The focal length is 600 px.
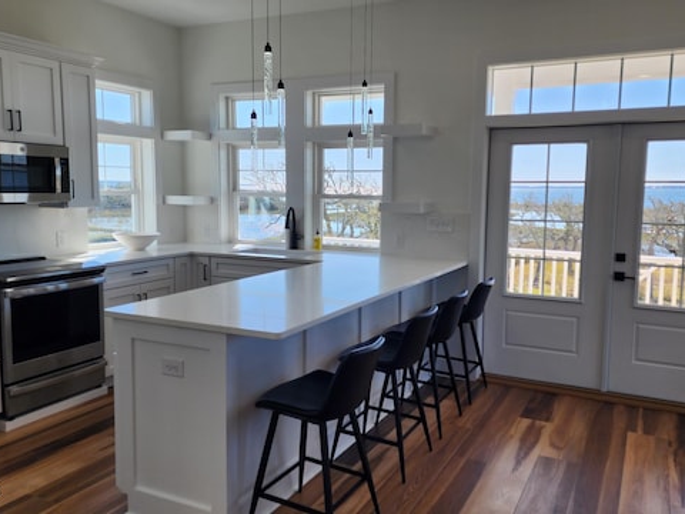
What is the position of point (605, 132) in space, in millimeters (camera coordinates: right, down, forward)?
(1814, -860, 4096)

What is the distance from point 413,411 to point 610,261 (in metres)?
1.73

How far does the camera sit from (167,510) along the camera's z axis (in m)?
2.52

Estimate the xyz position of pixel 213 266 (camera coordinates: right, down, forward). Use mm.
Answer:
(-1064, 76, 4930)

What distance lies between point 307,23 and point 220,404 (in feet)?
11.8

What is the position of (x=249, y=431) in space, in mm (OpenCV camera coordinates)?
(-389, 728, 2487)

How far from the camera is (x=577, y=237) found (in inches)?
168

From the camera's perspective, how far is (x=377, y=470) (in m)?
3.07

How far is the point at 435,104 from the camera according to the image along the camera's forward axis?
4518 millimetres

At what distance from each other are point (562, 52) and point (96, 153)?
341cm

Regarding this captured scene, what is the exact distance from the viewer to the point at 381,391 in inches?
142

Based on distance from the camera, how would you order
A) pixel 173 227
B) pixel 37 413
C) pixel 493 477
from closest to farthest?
pixel 493 477, pixel 37 413, pixel 173 227

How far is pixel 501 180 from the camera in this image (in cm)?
446

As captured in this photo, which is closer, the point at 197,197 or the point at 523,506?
the point at 523,506

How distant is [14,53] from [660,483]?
4470 mm

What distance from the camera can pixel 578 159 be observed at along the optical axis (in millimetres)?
4214

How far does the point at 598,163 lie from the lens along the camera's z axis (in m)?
4.14

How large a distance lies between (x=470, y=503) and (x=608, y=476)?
0.82m

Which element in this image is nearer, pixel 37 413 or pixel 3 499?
pixel 3 499

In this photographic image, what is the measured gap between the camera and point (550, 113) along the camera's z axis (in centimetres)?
420

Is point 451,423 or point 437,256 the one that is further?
point 437,256

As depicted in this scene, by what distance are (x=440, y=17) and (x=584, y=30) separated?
1028 millimetres

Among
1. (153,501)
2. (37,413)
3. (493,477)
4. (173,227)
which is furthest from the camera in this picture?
(173,227)
